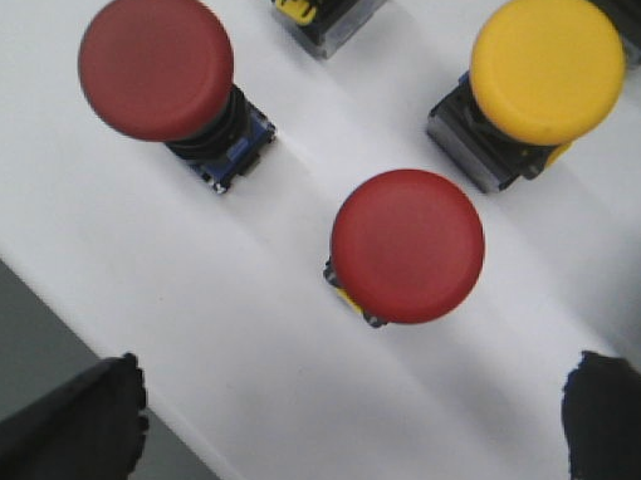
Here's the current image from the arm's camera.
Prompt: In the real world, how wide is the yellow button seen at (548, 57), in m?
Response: 0.038

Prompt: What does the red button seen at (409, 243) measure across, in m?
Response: 0.037

